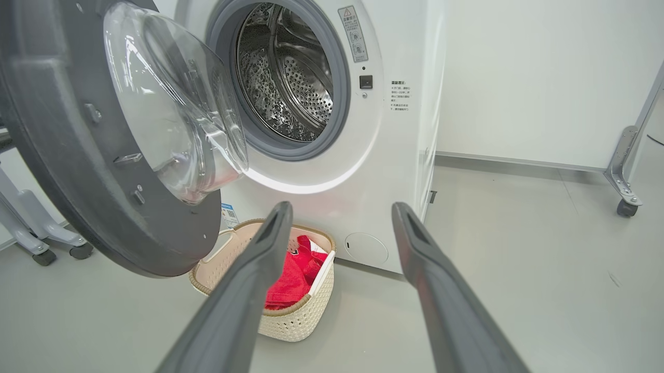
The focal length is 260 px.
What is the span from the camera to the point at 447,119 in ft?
2.976

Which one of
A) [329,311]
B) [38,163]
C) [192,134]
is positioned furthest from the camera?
[329,311]

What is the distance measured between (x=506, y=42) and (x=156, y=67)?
0.865m

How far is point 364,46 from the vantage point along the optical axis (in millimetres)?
370

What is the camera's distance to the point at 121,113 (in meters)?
0.219

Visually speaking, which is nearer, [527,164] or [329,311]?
[329,311]

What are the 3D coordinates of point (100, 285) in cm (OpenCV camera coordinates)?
(-63.6, 27.9, 69.8)

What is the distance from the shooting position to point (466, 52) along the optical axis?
2.502 feet

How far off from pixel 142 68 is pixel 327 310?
0.521m

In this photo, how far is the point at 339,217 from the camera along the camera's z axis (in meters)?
0.565

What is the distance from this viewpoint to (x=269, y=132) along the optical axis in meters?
0.588

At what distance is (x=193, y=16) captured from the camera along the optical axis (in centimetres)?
43.1

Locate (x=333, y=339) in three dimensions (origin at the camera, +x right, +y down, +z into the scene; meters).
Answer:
(0.009, 0.299, 0.495)

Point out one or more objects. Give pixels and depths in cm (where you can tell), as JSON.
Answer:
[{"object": "wheeled metal leg", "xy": [625, 196]}, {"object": "basket", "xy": [295, 321], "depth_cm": 43.7}]

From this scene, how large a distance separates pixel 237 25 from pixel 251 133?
0.668 ft

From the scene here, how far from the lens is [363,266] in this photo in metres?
0.642

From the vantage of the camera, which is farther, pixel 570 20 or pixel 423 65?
pixel 570 20

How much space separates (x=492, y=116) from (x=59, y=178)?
101.5 centimetres
